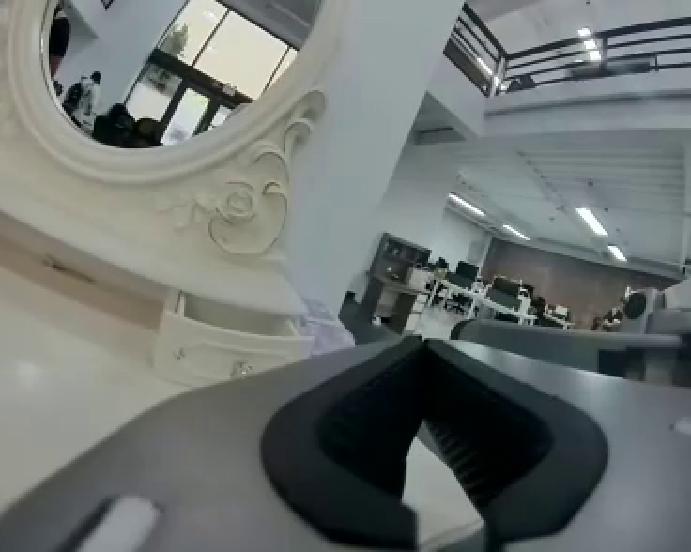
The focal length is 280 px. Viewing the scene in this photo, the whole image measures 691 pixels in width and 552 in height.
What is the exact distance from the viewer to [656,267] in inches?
121.97

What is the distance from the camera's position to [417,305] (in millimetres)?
4203

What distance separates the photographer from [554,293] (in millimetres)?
4405

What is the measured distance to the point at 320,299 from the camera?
0.611 metres

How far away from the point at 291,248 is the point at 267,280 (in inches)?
3.42

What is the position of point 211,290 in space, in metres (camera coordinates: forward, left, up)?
(0.353, 0.163, -0.021)

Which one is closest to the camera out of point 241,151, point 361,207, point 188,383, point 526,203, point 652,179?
point 188,383

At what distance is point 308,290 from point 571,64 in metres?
3.475

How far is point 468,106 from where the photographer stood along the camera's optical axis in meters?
2.359

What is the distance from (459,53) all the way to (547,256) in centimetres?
418.7

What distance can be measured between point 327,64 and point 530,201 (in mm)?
4608

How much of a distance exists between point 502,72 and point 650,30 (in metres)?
1.810

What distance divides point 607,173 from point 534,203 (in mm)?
1504

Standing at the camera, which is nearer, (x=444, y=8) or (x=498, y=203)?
(x=444, y=8)

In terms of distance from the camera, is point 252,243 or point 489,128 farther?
point 489,128

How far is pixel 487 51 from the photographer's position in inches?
91.95

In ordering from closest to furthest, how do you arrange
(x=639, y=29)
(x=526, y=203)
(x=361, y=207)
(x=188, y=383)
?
1. (x=188, y=383)
2. (x=361, y=207)
3. (x=639, y=29)
4. (x=526, y=203)

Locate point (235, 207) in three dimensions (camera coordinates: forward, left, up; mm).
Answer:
(433, 172, 99)

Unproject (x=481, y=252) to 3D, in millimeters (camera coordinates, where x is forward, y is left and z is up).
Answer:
(4769, -2453, 358)

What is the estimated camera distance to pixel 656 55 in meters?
1.043

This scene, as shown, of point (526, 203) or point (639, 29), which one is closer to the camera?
point (639, 29)

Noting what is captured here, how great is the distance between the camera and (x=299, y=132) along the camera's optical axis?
0.452 m

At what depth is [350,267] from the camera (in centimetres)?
62.6
